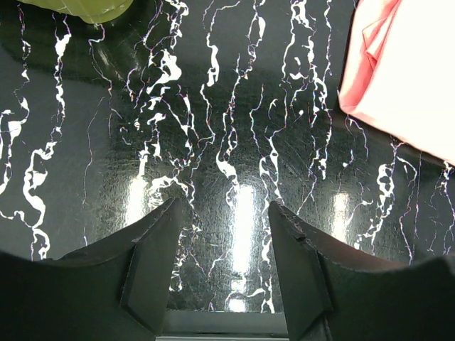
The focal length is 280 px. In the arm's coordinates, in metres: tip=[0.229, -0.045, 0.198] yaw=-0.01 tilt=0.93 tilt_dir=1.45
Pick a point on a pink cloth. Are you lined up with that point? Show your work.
Pink cloth: pixel (399, 84)
Going straight down, the gripper lands at: (203, 198)
Gap right in the picture ≈ 0.234 m
Gap up in the picture ≈ 0.141 m
Picture right, in the arm's axes = (cos(yaw), sin(yaw)) = (cos(-0.01), sin(-0.01)) = (1.000, -0.010)
Picture up, in the arm's axes = (-sin(yaw), cos(yaw)) = (0.010, 1.000)
Move = gap right · picture right + gap up · picture up = 0.234 · (1.000, -0.010) + 0.141 · (0.010, 1.000) = (0.235, 0.139) m
Target = tip + move = (0.229, -0.045) + (0.235, 0.139) = (0.464, 0.094) m
Length of the move = √(0.235² + 0.139²) = 0.273 m
Lined up (within 0.02 m)? 0.273 ≥ 0.02, so no
